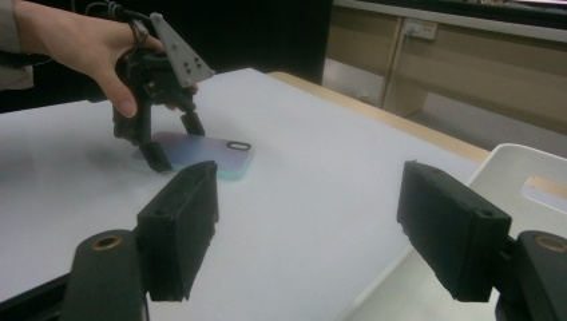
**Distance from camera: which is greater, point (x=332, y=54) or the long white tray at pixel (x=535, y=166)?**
point (x=332, y=54)

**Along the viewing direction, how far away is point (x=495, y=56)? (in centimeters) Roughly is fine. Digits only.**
137

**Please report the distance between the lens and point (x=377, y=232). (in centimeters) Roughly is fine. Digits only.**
29

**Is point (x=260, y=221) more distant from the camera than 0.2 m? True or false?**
True

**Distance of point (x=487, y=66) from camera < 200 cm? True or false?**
True

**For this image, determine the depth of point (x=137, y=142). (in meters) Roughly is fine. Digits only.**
0.32

